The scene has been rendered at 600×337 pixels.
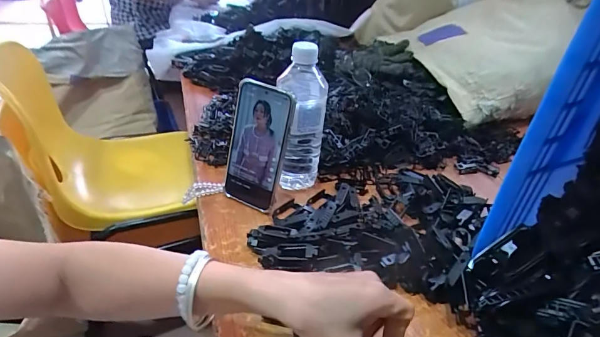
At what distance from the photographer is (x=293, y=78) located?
1.617 feet

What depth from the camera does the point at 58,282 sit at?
0.988ft

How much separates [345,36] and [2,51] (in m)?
0.856

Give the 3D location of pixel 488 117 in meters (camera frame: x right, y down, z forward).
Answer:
(0.374, -0.101, 0.719)

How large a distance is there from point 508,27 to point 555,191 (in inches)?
17.53

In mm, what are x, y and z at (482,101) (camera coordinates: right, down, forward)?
(353, -129, 702)

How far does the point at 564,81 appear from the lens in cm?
29.6

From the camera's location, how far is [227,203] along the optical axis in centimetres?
51.5

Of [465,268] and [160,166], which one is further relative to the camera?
[160,166]

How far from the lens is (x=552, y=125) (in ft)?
1.047

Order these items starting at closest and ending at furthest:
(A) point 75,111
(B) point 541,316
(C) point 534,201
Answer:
(B) point 541,316, (C) point 534,201, (A) point 75,111

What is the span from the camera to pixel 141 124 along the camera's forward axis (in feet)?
3.736

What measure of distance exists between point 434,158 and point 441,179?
8.9 centimetres

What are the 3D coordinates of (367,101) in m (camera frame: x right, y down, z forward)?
(0.123, -0.123, 0.660)

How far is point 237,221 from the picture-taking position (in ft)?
1.600

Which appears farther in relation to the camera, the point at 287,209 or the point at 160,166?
the point at 160,166

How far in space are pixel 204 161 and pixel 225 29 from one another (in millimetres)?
684

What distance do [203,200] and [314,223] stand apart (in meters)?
0.164

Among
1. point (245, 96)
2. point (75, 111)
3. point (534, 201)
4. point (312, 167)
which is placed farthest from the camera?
point (75, 111)

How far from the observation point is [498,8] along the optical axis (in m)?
0.746

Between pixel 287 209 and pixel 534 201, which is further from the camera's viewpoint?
pixel 287 209

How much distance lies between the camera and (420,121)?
2.165 ft

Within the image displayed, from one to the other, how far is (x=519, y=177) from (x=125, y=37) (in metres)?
1.141
